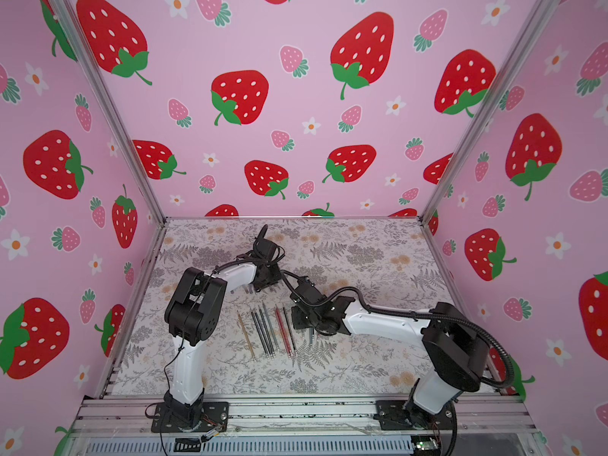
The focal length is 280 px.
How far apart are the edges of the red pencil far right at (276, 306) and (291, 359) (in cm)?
17.6
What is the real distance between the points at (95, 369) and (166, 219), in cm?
66.6
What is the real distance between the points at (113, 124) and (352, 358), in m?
1.07
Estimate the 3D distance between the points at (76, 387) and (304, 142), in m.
1.02
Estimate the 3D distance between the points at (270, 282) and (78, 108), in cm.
74.5
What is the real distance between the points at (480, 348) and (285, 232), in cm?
81.9
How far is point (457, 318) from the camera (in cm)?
48.5
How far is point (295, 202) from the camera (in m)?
1.21
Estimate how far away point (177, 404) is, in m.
0.64
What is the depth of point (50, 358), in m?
0.67
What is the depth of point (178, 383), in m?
0.62
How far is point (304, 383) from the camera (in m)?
0.82
